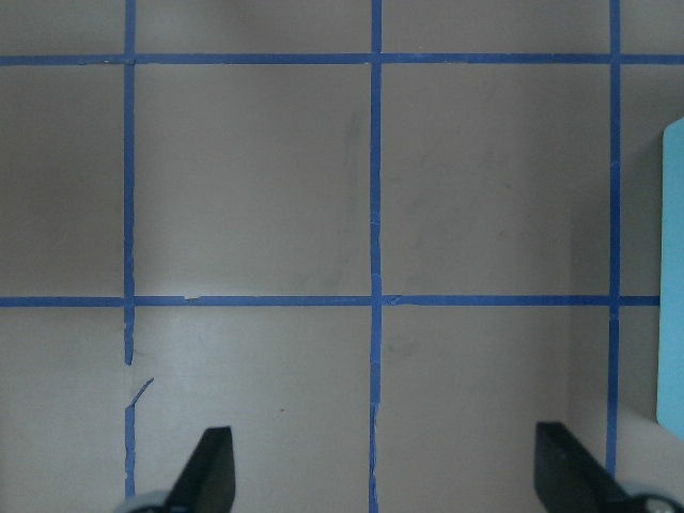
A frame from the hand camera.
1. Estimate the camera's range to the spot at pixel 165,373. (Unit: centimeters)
Roughly 49.6 cm.
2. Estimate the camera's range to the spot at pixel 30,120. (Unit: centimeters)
Roughly 48.8 cm.
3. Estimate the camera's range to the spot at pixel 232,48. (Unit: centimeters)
Roughly 48.8 cm.
